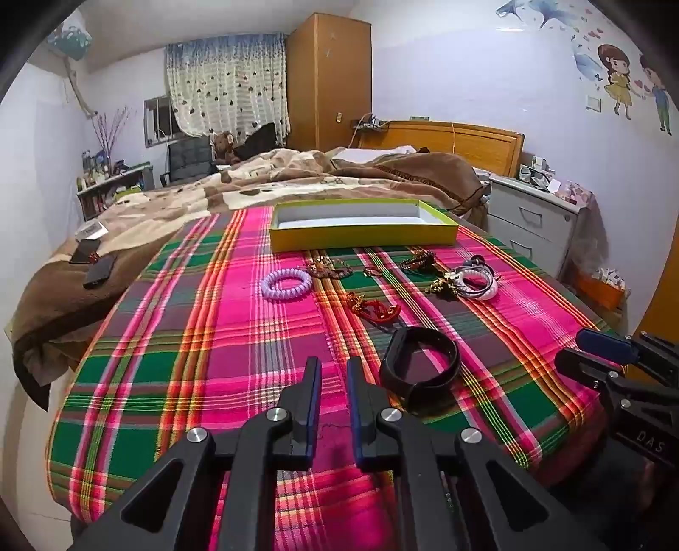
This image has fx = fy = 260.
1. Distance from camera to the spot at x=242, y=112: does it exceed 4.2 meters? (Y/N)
N
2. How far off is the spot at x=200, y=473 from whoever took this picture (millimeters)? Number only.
51
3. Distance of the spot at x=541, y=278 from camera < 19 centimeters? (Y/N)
N
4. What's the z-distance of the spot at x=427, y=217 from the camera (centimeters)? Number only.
45.9
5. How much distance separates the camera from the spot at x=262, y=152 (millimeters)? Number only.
2259
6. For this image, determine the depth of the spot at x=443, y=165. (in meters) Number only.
0.952
